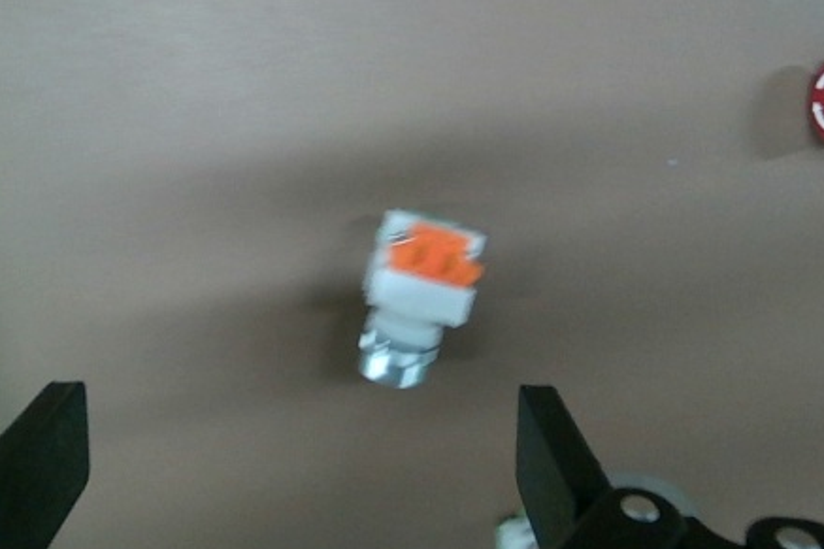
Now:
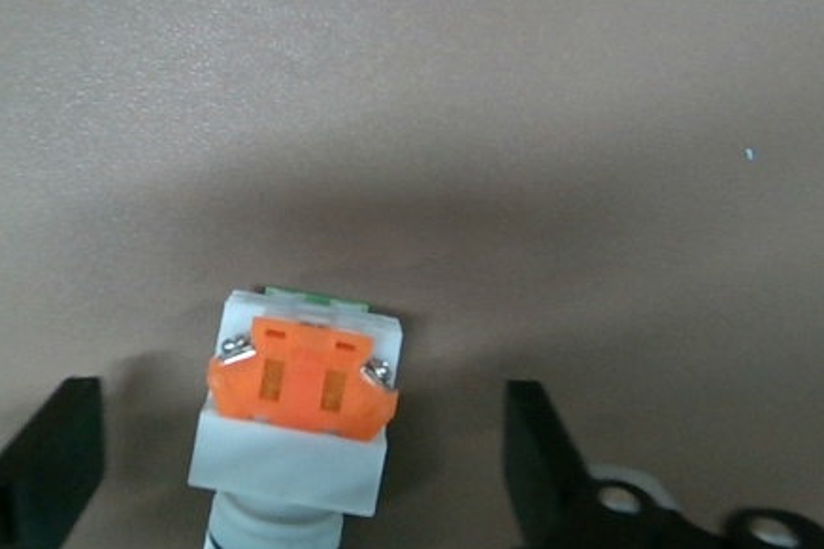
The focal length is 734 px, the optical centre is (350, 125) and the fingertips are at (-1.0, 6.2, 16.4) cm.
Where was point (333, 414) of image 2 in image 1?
[448, 274]
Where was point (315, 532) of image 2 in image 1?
[431, 333]
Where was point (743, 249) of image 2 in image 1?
[661, 213]
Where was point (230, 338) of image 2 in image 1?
[396, 233]
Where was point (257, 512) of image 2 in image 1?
[406, 319]
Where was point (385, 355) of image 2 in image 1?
[475, 248]
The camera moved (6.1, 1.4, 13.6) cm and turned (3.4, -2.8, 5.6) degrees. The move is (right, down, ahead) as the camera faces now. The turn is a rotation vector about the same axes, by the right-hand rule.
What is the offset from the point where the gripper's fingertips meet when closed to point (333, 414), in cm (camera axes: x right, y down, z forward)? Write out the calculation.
Match in image 1: (448, 274)
Lens distortion: small
With the camera's turn undone = (448, 274) rotated by (-3.4, 2.8, -5.6) degrees = (503, 309)
Parallax in x = 503 - 333 = 170 px
Pixels from centre = 503 - 350 = 153 px
Depth = (focal length * move right - pixels from centre * move ahead) / parallax = (734 * 6.1 - 153 * 13.6) / 170 = (4477.4 - 2080.8) / 170 = 2396.6 / 170 = 14.1 cm
Right of the camera = (x - centre x) * depth / focal length = (333 - 350) * 14.1 / 734 = -0.3 cm
Down from the camera = (y - centre y) * depth / focal length = (414 - 125) * 14.1 / 734 = 5.6 cm
From the fingertips = (right, down, depth) - fingertips = (-0.3, 5.6, 14.1) - (-1.0, 6.2, 16.4) = (0.7, -0.6, -2.3) cm
Between the fingers? yes
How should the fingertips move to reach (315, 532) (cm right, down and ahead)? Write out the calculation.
Match in image 1: (431, 333)
Lens distortion: small
With the camera's turn undone = (431, 333) rotated by (-3.4, 2.8, -5.6) degrees = (492, 372)
Parallax in x = 492 - 315 = 177 px
Pixels from centre = 492 - 350 = 142 px
Depth = (focal length * move right - pixels from centre * move ahead) / parallax = (734 * 6.1 - 142 * 13.6) / 177 = (4477.4 - 1931.2) / 177 = 2546.2 / 177 = 14.4 cm
Right of the camera = (x - centre x) * depth / focal length = (315 - 350) * 14.4 / 734 = -0.7 cm
Down from the camera = (y - centre y) * depth / focal length = (532 - 125) * 14.4 / 734 = 8.0 cm
From the fingertips = (right, down, depth) - fingertips = (-0.7, 8.0, 14.4) - (-1.0, 6.2, 16.4) = (0.3, 1.8, -2.0) cm
Between the fingers? maybe
